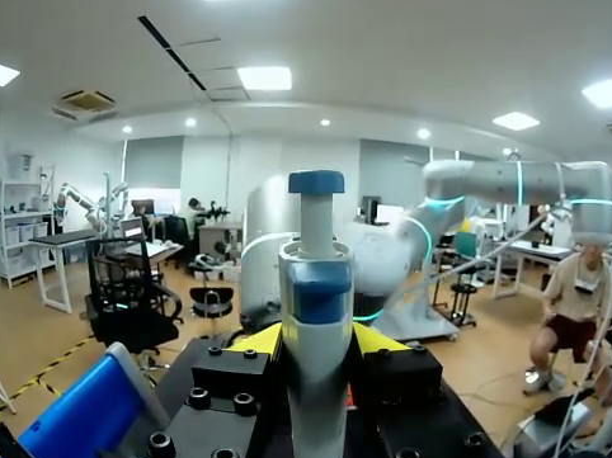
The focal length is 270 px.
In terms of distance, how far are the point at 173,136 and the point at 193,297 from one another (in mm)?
4689

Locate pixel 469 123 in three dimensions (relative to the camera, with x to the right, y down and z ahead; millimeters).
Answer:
(2751, -1780, 3703)

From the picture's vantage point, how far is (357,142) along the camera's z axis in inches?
207.62

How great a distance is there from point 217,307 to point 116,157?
5524 millimetres

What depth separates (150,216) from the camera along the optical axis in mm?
4851

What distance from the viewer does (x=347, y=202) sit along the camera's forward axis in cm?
534.8

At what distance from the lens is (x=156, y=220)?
15.064 feet

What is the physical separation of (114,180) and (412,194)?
6724mm

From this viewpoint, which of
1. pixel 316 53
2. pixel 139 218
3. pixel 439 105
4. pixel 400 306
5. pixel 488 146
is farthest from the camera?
pixel 488 146

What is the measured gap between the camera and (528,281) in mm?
3433

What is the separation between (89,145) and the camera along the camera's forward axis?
4.000 meters

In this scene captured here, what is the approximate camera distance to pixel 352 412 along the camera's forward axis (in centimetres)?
45.4

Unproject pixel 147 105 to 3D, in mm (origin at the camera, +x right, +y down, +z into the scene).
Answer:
(-2477, -1897, 3351)

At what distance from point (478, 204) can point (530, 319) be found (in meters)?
3.491

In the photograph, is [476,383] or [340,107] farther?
[340,107]

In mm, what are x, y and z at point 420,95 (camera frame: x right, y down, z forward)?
(1504, -1756, 3006)

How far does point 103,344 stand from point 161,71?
9.253 ft

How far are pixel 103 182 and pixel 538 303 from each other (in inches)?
320.55

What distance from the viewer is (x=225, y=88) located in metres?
3.061

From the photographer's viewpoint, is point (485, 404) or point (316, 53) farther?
point (316, 53)

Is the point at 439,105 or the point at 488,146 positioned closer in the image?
the point at 439,105

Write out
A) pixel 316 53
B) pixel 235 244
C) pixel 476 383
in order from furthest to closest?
1. pixel 235 244
2. pixel 316 53
3. pixel 476 383

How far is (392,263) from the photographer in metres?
0.308
